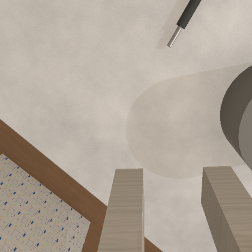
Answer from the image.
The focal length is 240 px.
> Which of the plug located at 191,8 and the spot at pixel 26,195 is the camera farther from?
The spot at pixel 26,195 lies farther out.
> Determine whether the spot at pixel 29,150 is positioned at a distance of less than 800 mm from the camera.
No
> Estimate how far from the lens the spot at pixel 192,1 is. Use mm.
About 177 mm from the camera.
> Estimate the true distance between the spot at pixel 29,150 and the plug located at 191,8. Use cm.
Somewhere around 122.7 cm.
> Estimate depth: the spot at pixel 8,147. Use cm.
About 126.1 cm from the camera.
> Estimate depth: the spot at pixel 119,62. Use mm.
Maybe 205 mm.
